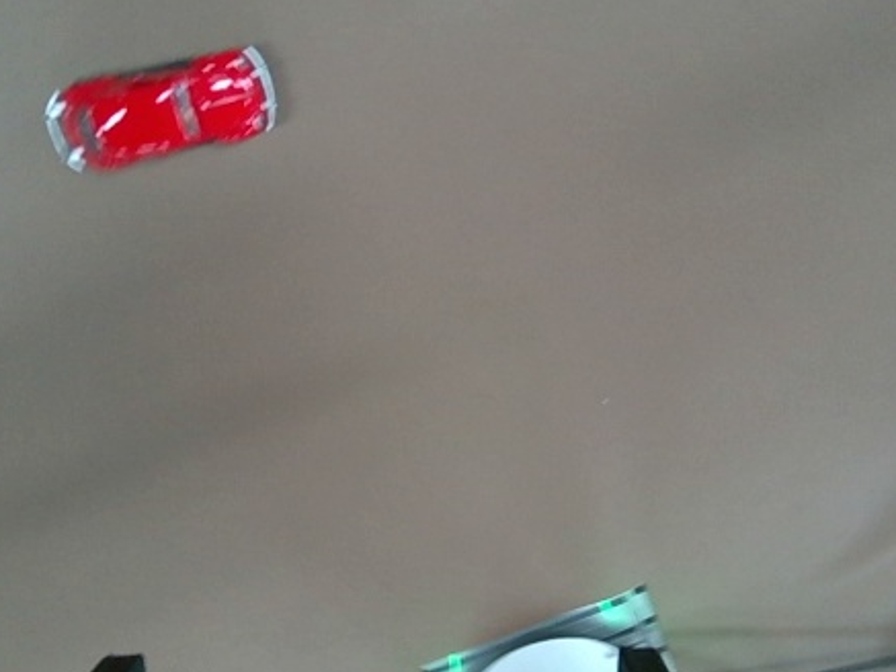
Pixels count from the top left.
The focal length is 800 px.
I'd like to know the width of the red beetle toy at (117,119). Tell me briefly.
For the red beetle toy at (117,119), the width is 4.1 cm.
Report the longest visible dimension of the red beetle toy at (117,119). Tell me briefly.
The estimate for the length of the red beetle toy at (117,119) is 11.4 cm.
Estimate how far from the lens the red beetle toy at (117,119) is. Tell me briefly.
The camera is separated from the red beetle toy at (117,119) by 39.0 cm.
